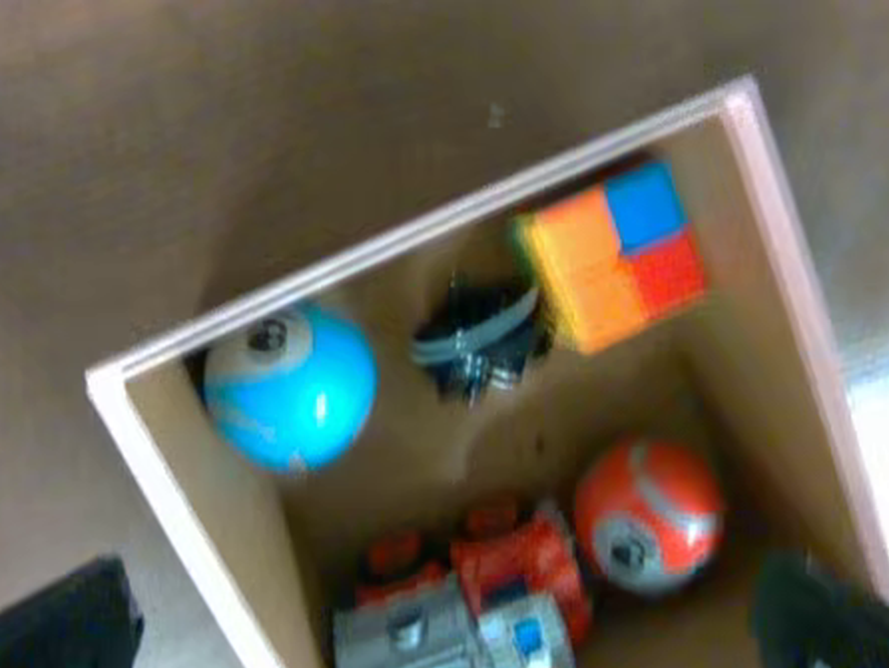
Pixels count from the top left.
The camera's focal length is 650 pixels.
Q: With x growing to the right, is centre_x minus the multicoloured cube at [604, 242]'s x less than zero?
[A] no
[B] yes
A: [B]
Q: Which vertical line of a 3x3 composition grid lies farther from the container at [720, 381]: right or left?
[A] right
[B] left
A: [B]
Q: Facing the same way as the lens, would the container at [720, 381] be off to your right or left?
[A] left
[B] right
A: [B]
